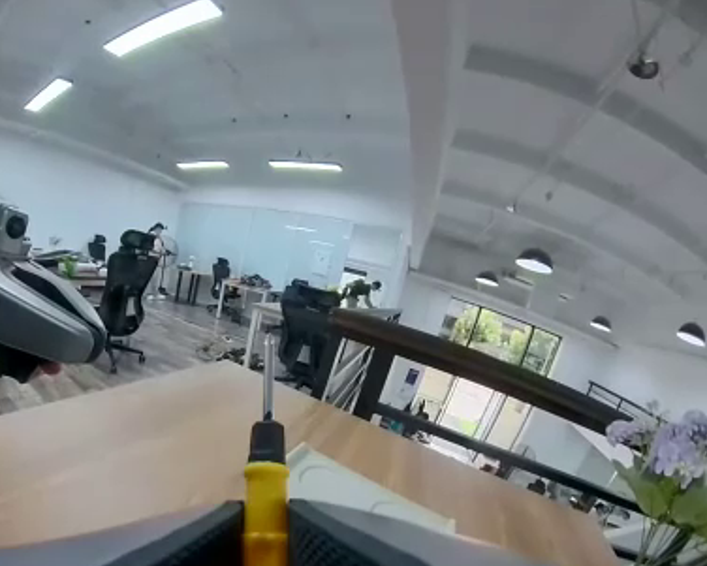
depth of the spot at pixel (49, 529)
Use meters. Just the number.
0.11

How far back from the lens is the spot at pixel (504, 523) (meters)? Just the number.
0.44

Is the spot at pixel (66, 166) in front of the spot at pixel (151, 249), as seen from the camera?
no

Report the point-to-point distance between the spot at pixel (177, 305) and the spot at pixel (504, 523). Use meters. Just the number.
5.85

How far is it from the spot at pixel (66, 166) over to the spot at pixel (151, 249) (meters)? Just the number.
3.77

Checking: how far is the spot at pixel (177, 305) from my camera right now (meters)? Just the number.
4.91

